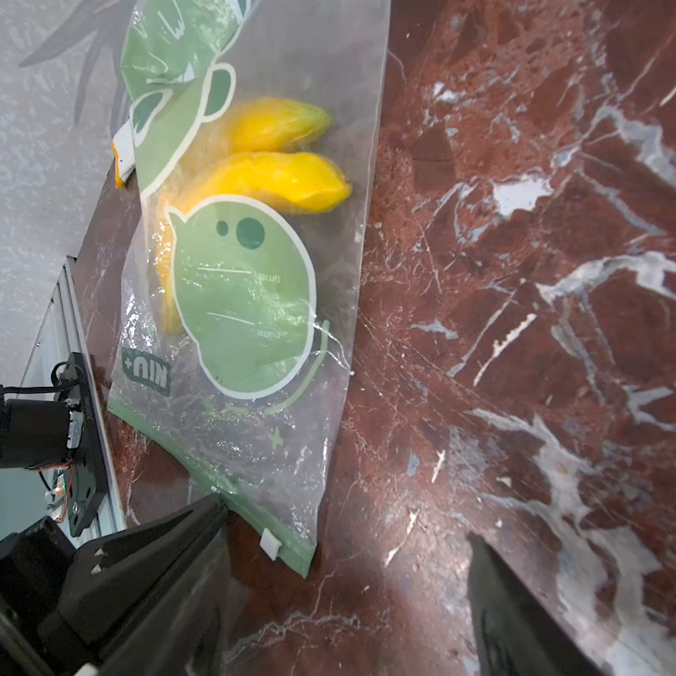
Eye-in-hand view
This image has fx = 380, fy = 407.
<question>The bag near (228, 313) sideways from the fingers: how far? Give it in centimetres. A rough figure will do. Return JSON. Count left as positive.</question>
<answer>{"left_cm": 7}</answer>
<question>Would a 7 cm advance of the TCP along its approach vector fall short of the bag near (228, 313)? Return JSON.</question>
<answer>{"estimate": true}</answer>
